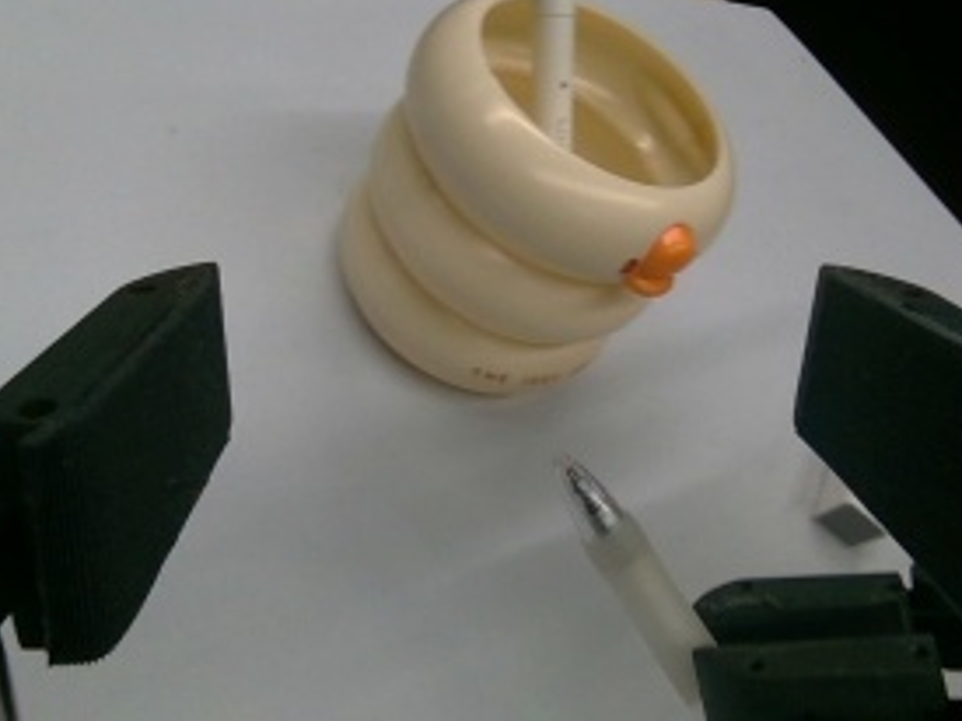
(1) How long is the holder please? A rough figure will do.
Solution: about 13 centimetres
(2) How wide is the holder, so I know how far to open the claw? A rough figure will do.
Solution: about 9 centimetres
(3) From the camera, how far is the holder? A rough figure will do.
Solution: about 19 centimetres
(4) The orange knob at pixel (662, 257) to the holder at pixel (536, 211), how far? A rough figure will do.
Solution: about 4 centimetres
